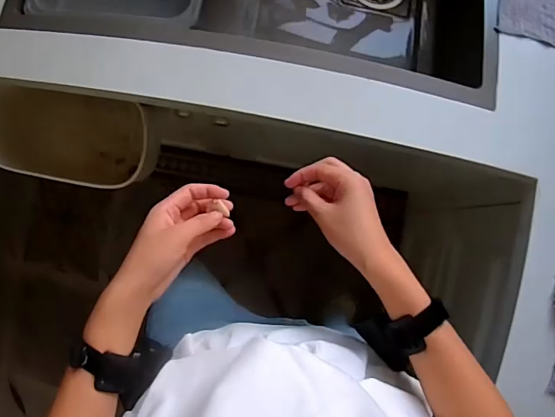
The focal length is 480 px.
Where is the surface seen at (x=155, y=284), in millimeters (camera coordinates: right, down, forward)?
(-104, 65, 398)

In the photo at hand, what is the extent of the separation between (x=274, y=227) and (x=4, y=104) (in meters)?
0.71

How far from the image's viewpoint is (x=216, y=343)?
44.0 centimetres

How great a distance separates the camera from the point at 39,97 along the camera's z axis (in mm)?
838

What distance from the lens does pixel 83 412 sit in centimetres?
35.5

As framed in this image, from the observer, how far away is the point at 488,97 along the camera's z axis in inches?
21.93

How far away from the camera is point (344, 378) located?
1.154ft

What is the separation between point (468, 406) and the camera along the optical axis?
1.198 feet

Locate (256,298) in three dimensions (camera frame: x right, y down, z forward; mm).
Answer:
(-55, 242, 1287)

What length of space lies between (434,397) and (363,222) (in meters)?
0.17

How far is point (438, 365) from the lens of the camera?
0.38m

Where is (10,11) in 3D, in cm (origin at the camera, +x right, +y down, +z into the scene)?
(-35.9, -27.1, 54.1)

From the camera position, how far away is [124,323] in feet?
1.27

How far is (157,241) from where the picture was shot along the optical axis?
1.311 ft
